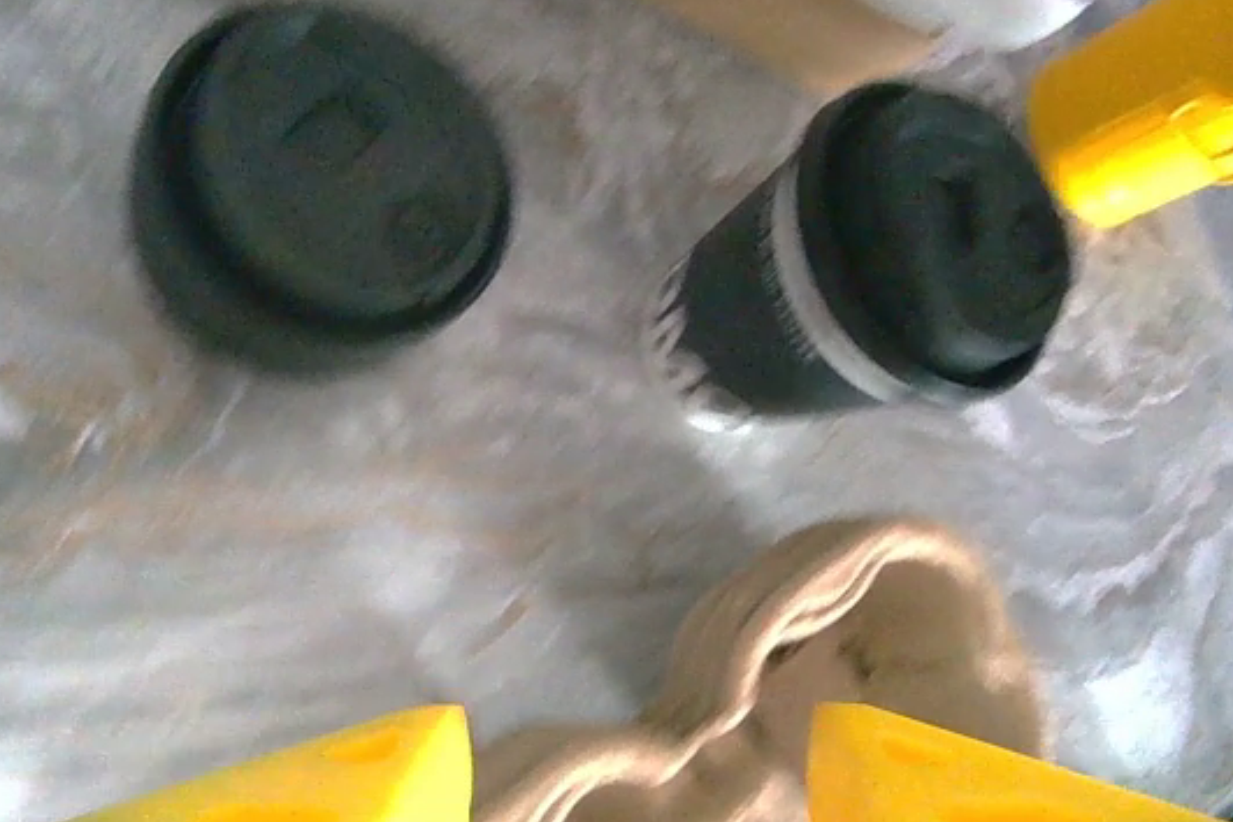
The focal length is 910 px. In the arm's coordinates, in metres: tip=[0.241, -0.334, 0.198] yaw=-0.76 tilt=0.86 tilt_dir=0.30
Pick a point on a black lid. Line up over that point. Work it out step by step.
Black lid: at (950, 251)
Spot straight below the gripper: (308, 704)
Gap right in the image ≈ 0.117 m
Gap up in the image ≈ 0.106 m
Image right, in the arm's axes = (cos(yaw), sin(yaw)) = (cos(-0.76), sin(-0.76)) = (0.725, -0.689)
Image up, in the arm's axes = (-sin(yaw), cos(yaw)) = (0.689, 0.725)
Move = gap right × image right + gap up × image up = 0.117 × (0.725, -0.689) + 0.106 × (0.689, 0.725) = (0.158, -0.004) m
New position = tip + move = (0.241, -0.334) + (0.158, -0.004) = (0.399, -0.338) m
Length of the move = √(0.158² + (-0.004)²) = 0.158 m
Lined up to begin with (within 0.02 m)? 0.158 ≥ 0.02, so no
